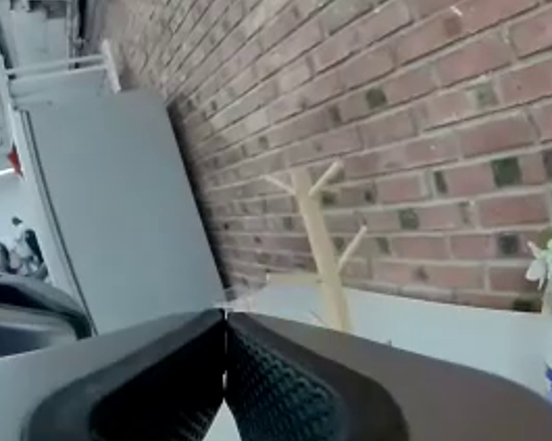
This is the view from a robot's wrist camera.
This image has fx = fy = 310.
Operator: How do the spot at (157, 254) and the spot at (480, 161) compare, which is closer to the camera?
A: the spot at (480, 161)
B: the spot at (157, 254)
Robot: A
Operator: Is it the case that the spot at (488, 267) is closer to the camera than the spot at (317, 252)?
A: Yes
B: No
Robot: B
Operator: What's the distance between the spot at (311, 132) and the spot at (488, 267)?
A: 27.7 inches
B: 17.6 inches
C: 43.8 inches
Robot: B
Operator: How far does the spot at (253, 84) sit from the spot at (317, 252)?
A: 23.4 inches
B: 12.5 inches
Robot: A
Operator: whether the spot at (311, 132) is farther from the viewer than the spot at (507, 302)
A: No
B: Yes
Robot: B
